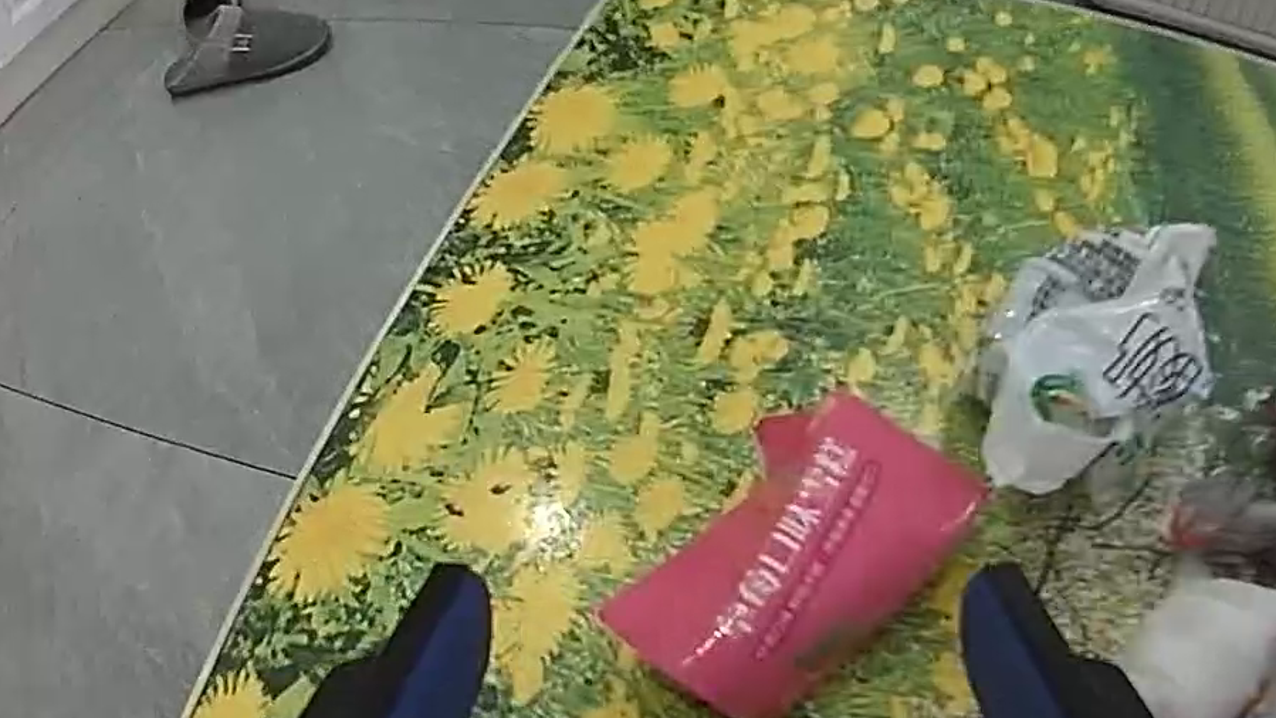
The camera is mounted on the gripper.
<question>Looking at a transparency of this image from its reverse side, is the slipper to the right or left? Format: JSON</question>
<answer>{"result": "right"}</answer>
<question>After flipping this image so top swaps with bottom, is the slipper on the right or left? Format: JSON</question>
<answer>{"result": "left"}</answer>
